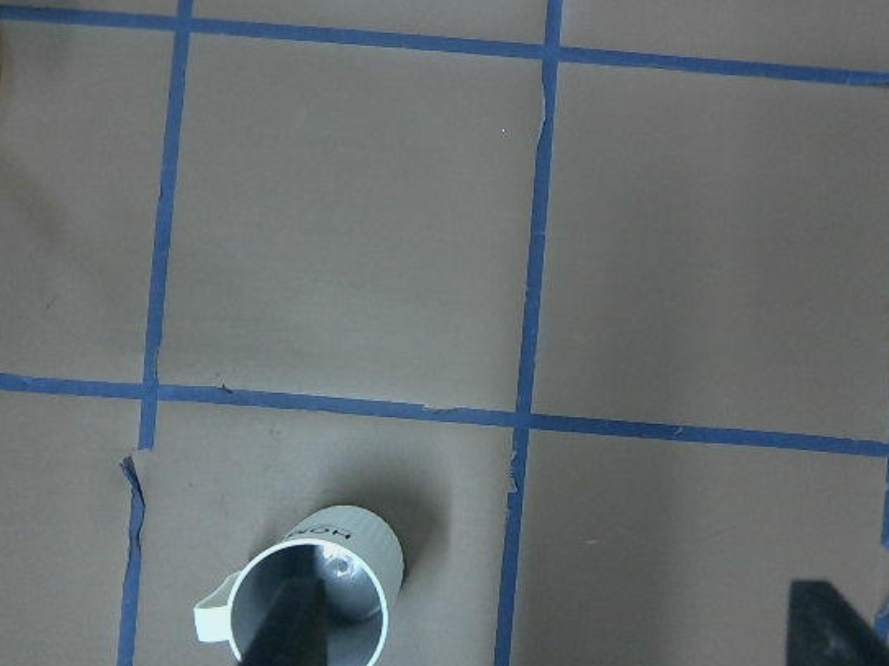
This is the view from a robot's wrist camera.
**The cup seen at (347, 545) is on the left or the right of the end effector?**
left

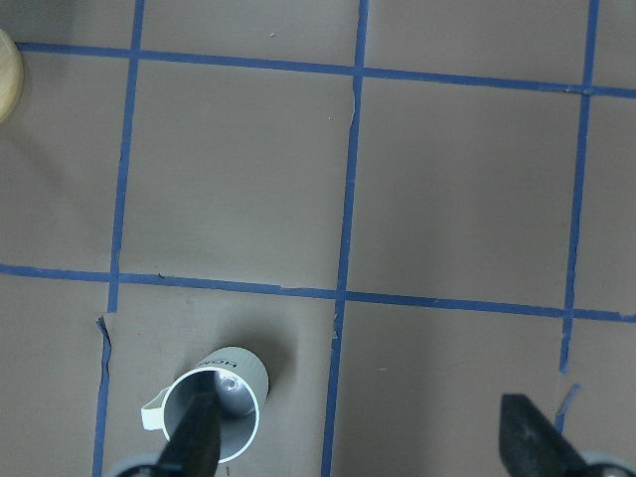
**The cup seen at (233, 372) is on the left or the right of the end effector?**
left

